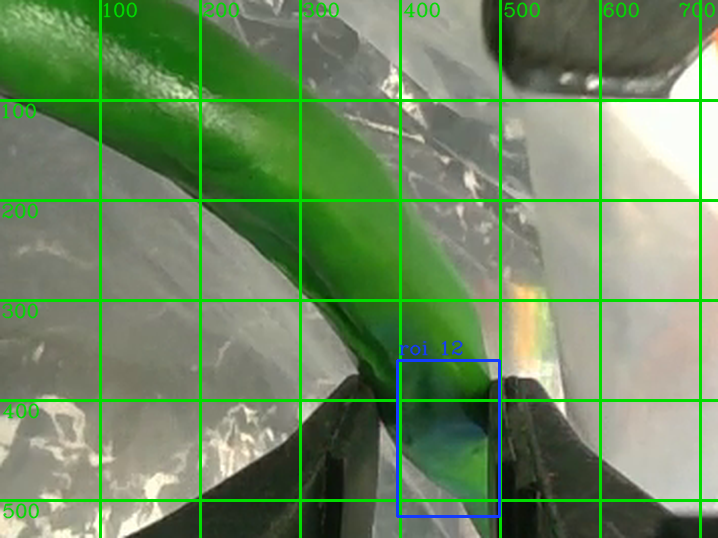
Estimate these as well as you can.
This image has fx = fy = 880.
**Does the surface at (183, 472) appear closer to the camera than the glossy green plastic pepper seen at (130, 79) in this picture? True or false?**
false

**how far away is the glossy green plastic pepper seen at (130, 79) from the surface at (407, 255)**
Between the surface at (407, 255) and the glossy green plastic pepper seen at (130, 79), the distance is 42 mm.

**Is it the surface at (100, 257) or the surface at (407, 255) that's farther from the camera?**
Between the surface at (100, 257) and the surface at (407, 255), the greater distance from the camera belongs to the surface at (100, 257).

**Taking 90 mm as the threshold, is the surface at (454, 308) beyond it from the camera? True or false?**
true

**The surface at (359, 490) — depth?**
In this image, the depth of the surface at (359, 490) is roughly 126 mm.

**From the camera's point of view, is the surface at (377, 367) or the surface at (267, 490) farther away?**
When the surface at (267, 490) and the surface at (377, 367) are compared by camera distance, the farther is the surface at (377, 367).

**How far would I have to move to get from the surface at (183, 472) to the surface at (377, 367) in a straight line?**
A string stretched from the surface at (183, 472) to the surface at (377, 367) would measure 234 mm.

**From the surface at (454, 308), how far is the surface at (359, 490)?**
The surface at (454, 308) and the surface at (359, 490) are 29 mm apart.

